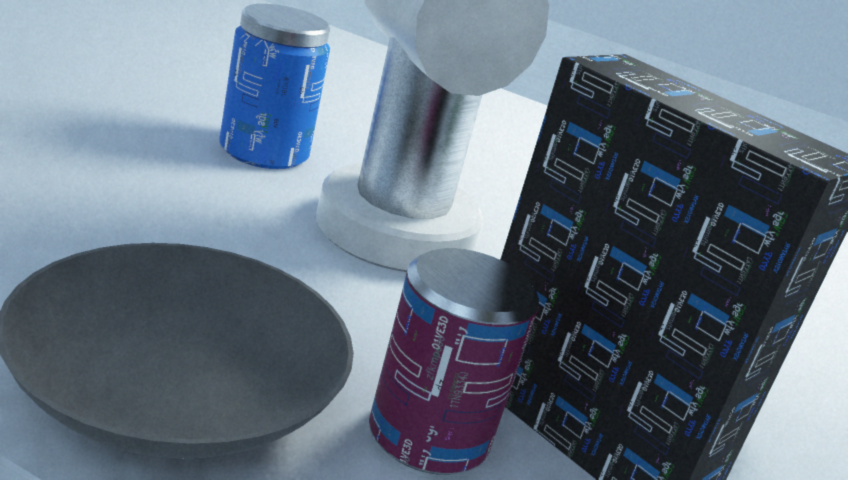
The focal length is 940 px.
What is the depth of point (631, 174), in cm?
50.5
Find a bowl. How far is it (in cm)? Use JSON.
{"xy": [174, 348], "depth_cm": 56.8}
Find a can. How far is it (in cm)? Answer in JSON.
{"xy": [451, 359], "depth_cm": 48.9}
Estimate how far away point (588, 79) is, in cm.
51.5
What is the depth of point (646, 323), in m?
0.514
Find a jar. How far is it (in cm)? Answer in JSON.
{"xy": [274, 86], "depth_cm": 79.8}
